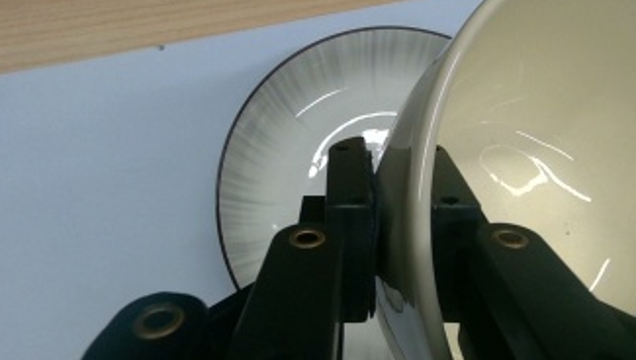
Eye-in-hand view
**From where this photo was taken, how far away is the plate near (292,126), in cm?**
22.2

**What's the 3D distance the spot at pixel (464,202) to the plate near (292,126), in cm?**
15.2

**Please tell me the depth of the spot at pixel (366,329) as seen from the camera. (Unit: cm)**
20.2

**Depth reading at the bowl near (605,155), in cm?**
14.6

